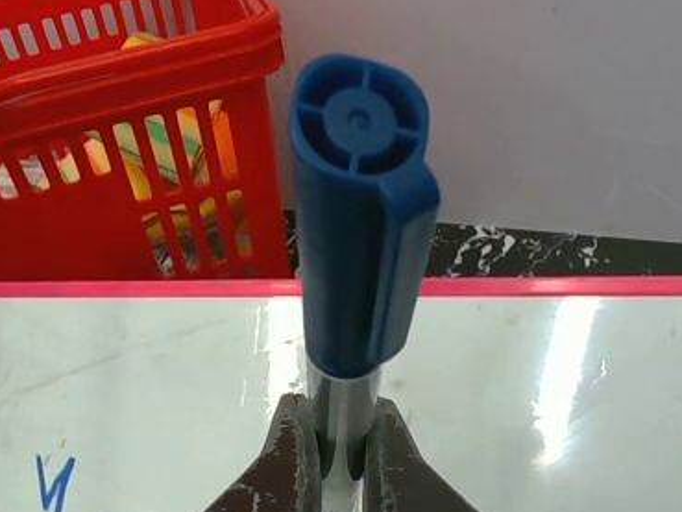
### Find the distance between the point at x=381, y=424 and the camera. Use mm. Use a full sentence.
From the viewpoint of this photo, the point at x=381, y=424 is 125 mm away.

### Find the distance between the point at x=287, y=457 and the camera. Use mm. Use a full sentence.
From the viewpoint of this photo, the point at x=287, y=457 is 110 mm away.

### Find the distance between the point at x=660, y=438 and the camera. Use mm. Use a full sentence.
From the viewpoint of this photo, the point at x=660, y=438 is 193 mm away.

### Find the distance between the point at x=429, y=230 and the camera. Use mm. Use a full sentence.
From the viewpoint of this photo, the point at x=429, y=230 is 65 mm away.

